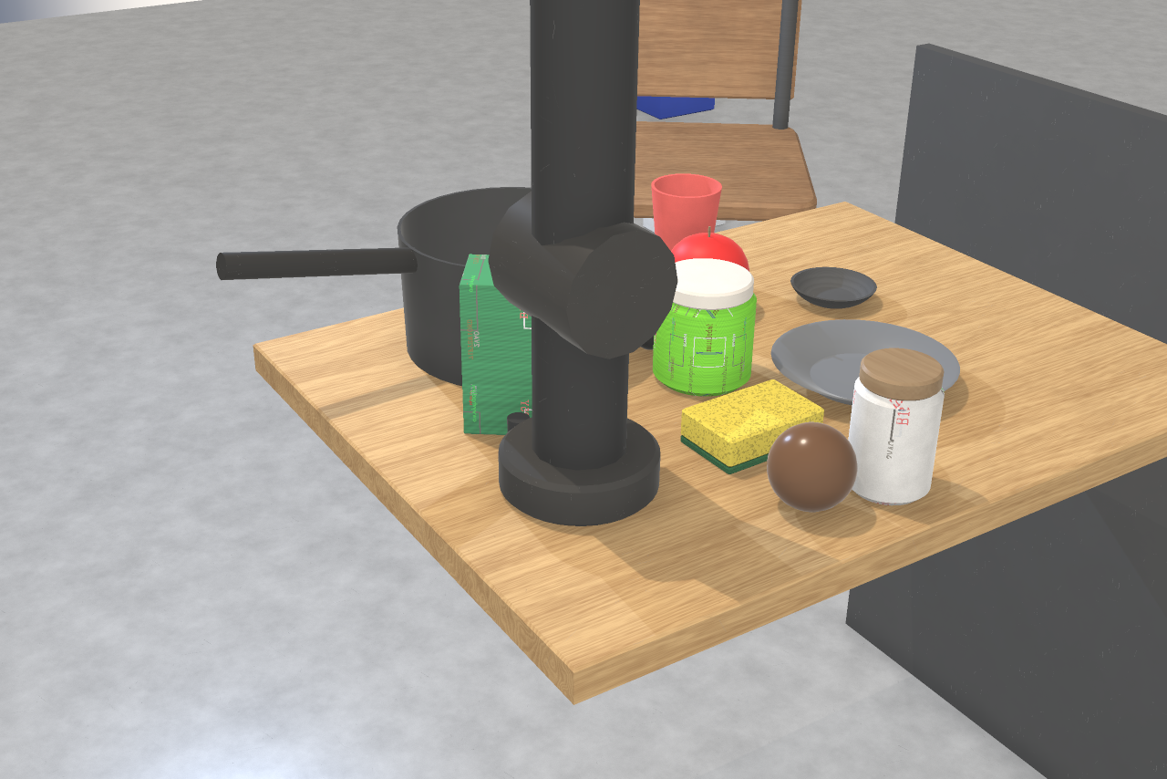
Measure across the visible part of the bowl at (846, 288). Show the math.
True size ~ 8.0 cm
Edge pixels: (794, 288), (876, 288)
Size in pixels = 876 - 794 = 82 px
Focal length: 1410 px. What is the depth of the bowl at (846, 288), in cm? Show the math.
Depth = focal length * true size / size in pixels = 1410 * 8.0 / 82 = 137.6 cm
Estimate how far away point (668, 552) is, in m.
1.009
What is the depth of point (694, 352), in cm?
119.3
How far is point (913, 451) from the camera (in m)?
1.040
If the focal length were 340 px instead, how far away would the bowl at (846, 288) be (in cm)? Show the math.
Depth = focal length * true size / size in pixels = 340 * 8.0 / 82 = 33.2 cm
